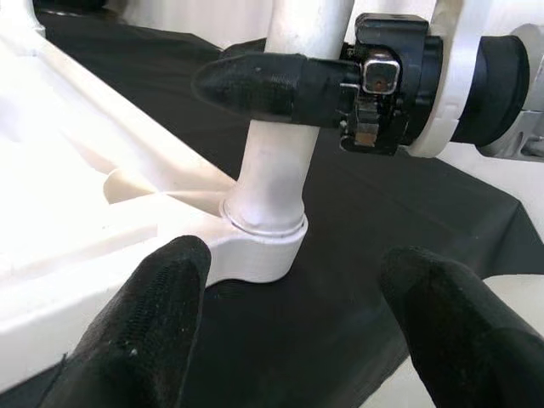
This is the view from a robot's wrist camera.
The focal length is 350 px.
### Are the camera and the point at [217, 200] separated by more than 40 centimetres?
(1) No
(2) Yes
1

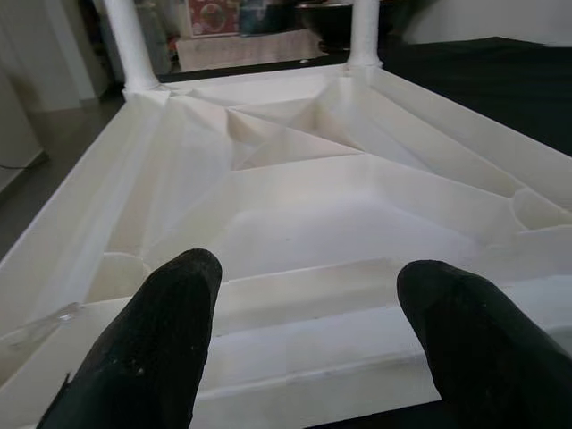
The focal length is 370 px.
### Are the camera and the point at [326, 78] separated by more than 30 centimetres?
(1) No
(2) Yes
2

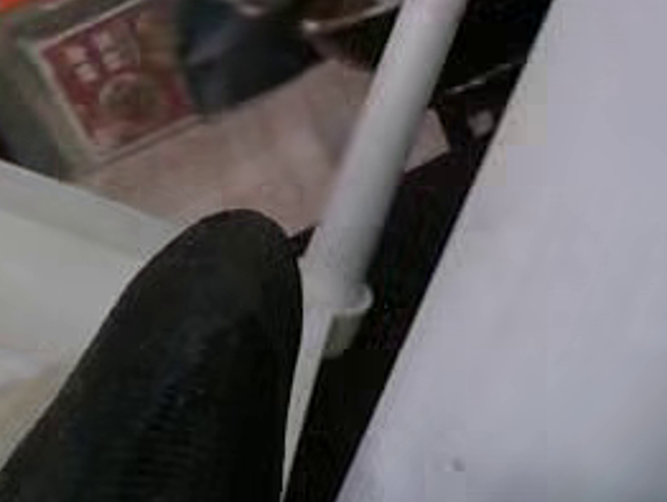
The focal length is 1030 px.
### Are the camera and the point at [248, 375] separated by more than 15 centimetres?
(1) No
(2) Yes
1

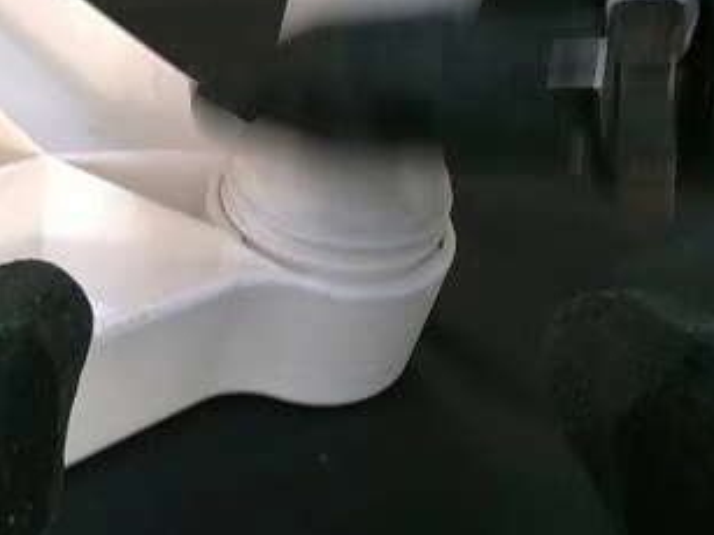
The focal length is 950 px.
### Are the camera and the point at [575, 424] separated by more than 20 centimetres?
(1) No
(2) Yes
1

